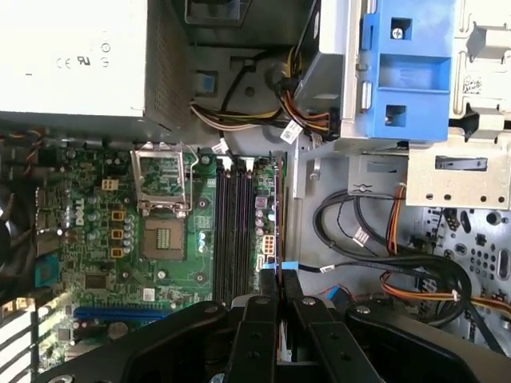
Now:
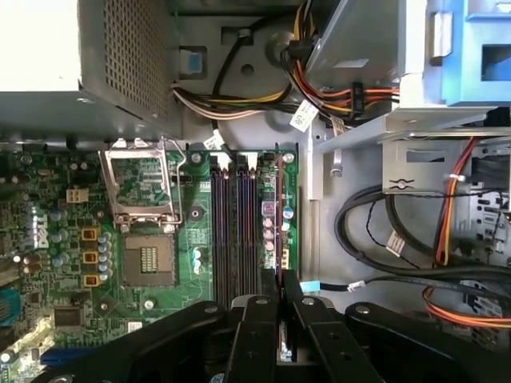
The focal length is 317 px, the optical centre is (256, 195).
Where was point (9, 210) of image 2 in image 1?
[54, 193]
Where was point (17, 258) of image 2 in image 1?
[60, 232]
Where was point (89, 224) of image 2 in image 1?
[117, 208]
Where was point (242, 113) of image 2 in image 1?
[244, 126]
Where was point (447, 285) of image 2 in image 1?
[398, 269]
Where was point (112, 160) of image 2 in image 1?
[140, 158]
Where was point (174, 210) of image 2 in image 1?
[186, 200]
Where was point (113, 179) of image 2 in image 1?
[140, 173]
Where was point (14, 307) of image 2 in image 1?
[54, 271]
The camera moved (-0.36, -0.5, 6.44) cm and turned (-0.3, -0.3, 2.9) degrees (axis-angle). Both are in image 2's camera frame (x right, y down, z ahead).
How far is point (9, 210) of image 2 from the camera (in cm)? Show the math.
Match in image 1: (54, 193)
Lens distortion: small
With the camera's turn undone = (54, 193) rotated by (0.3, 0.3, -2.9) degrees = (56, 201)
Shift in x = 56 − 9 = 47 px
Pixels from centre = 56 − 256 = -200 px
Depth = (focal length × move right − pixels from centre × move ahead) ÷ shift = (317 × (-0.36) − (-200) × 6.44) ÷ 47 = (-114.12 − (-1288)) ÷ 47 = 1173.88 ÷ 47 = 25.0 cm
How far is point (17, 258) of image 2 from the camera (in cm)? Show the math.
Match in image 1: (60, 232)
Lens distortion: small
With the camera's turn undone = (60, 232) rotated by (0.3, 0.3, -2.9) degrees = (64, 240)
Shift in x = 64 − 17 = 47 px
Pixels from centre = 64 − 256 = -192 px
Depth = (focal length × move right − pixels from centre × move ahead) ÷ shift = (317 × (-0.36) − (-192) × 6.44) ÷ 47 = (-114.12 − (-1236.48)) ÷ 47 = 1122.36 ÷ 47 = 23.9 cm
